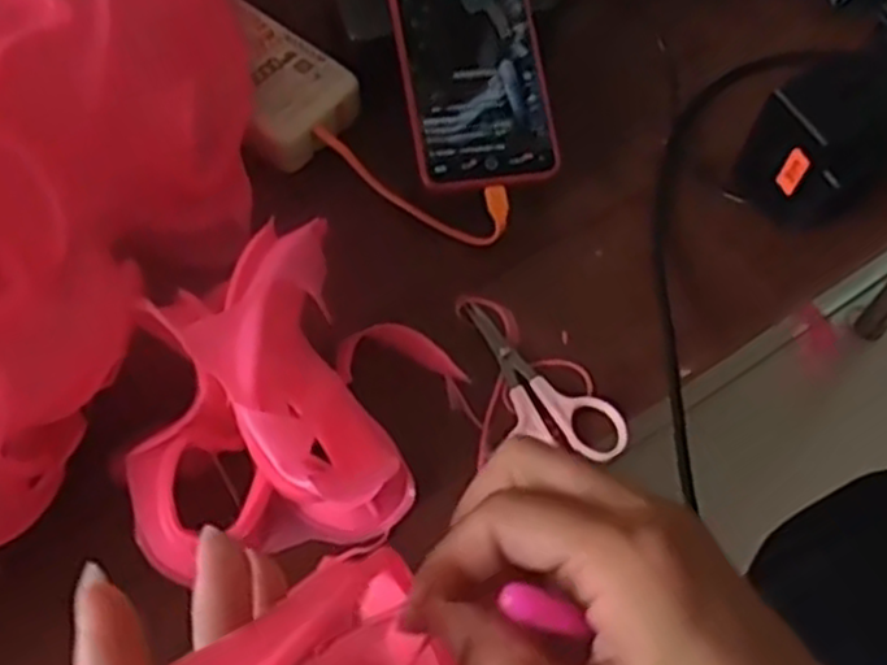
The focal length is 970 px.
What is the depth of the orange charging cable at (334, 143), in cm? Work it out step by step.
Endpoints: (314, 136), (509, 200)
True size ≈ 11.1 cm
Size in the image = √((509 - 314)² + (200 - 136)²) = 205 px
Depth = focal length · true size / size in the image = 970 · 11.1 / 205 = 52.5 cm
